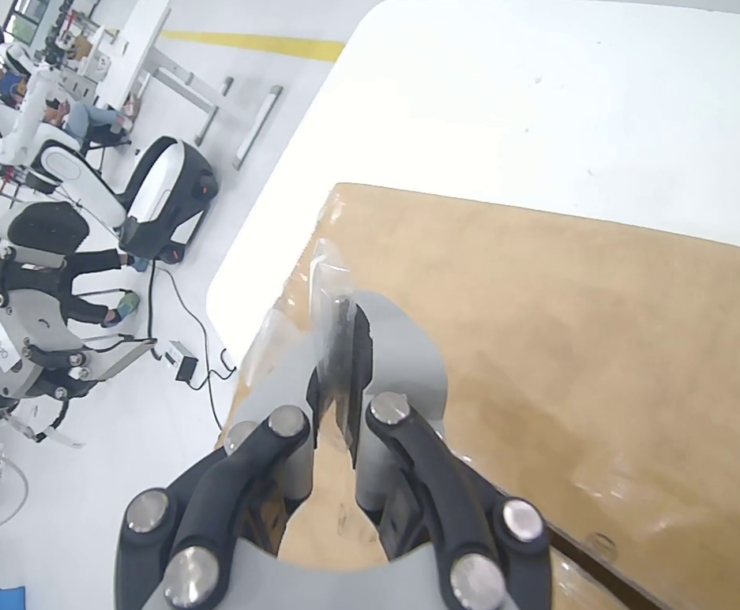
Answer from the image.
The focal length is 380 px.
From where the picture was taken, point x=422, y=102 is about 50 centimetres away.
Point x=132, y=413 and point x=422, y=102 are 224 centimetres apart.
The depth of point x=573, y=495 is 15 centimetres.
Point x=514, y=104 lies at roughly 42 centimetres from the camera.
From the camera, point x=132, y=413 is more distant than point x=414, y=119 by 150 centimetres.
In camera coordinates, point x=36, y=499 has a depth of 249 centimetres.
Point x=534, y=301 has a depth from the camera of 18 centimetres.
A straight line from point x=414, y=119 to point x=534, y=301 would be 40 centimetres long.
